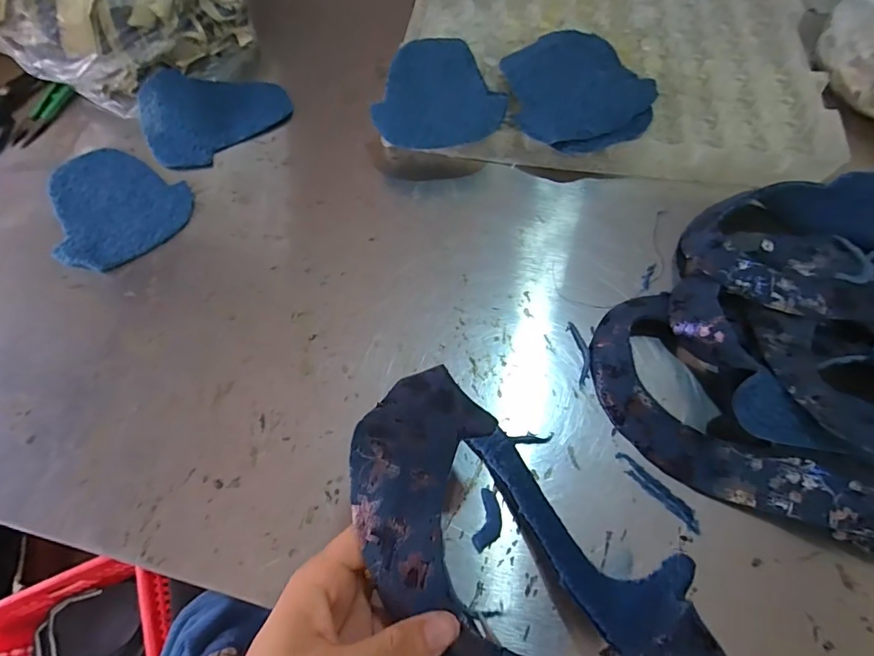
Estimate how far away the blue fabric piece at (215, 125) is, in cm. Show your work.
Edges: (137, 93), (291, 115)
Real span ≈ 16.6 cm
Apparent span = √((291 - 137)² + (115 - 93)²) = 156 px
Focal length ≈ 460 px
Distance from the camera = focal length · real span / apparent span = 460 · 16.6 / 156 = 48.9 cm
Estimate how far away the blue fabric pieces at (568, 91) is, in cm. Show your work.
Edges: (509, 89), (657, 89)
Real span ≈ 15.0 cm
Apparent span = 657 - 509 = 148 px
Distance from the camera = focal length · real span / apparent span = 460 · 15.0 / 148 = 46.6 cm
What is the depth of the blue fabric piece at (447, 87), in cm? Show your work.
Edges: (371, 106), (507, 106)
Real span ≈ 13.9 cm
Apparent span = 507 - 371 = 136 px
Distance from the camera = focal length · real span / apparent span = 460 · 13.9 / 136 = 47.0 cm
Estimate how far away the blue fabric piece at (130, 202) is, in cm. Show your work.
Edges: (49, 197), (194, 197)
Real span ≈ 14.0 cm
Apparent span = 194 - 49 = 145 px
Distance from the camera = focal length · real span / apparent span = 460 · 14.0 / 145 = 44.4 cm
